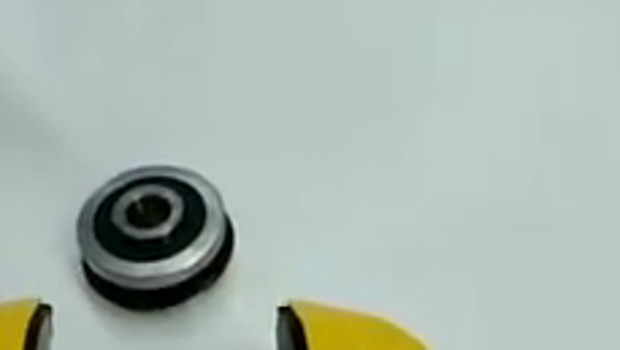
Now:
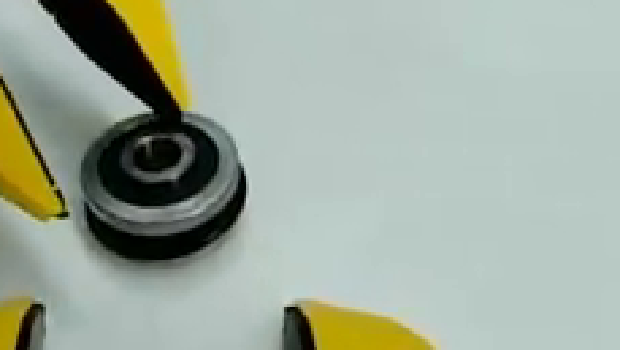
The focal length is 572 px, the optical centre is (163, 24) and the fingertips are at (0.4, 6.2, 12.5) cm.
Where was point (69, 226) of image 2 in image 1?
[68, 277]
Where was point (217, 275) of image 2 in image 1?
[208, 320]
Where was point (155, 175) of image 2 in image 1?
[147, 231]
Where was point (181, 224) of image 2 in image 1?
[173, 277]
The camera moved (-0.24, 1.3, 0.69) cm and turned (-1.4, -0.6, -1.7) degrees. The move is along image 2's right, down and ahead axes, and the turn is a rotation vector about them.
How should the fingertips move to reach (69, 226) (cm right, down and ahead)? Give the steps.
In image 1: (68, 277)
Lens distortion: too large to triangulate
Depth by eye ≈ 15.2 cm
Right of the camera ≈ -2.7 cm
Down from the camera ≈ 5.7 cm
Offset = (right, down, depth) − fingertips = (-2.7, 5.7, 15.2) − (0.4, 6.2, 12.5) = (-3.1, -0.5, 2.7) cm
Would the fingertips close on that exact spot? no
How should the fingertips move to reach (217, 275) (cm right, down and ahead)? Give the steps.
In image 1: (208, 320)
Lens distortion: too large to triangulate
Depth by eye ≈ 13.4 cm
Right of the camera ≈ 1.4 cm
Down from the camera ≈ 6.3 cm
Offset = (right, down, depth) − fingertips = (1.4, 6.3, 13.4) − (0.4, 6.2, 12.5) = (1.0, 0.1, 0.9) cm
Would the fingertips close on that exact spot? maybe
